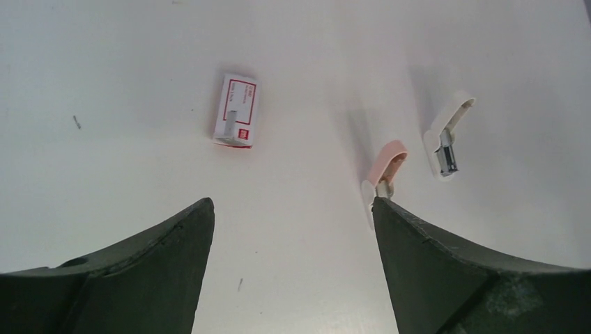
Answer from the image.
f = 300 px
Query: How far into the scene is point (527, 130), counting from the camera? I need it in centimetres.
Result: around 42.3 centimetres
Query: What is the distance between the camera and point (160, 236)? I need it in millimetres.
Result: around 94 millimetres
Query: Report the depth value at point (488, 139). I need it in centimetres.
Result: around 40.0 centimetres
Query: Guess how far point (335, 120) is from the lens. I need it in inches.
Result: around 13.3 inches
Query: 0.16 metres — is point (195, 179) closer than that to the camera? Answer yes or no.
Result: no
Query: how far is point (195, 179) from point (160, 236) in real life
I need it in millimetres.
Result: around 201 millimetres
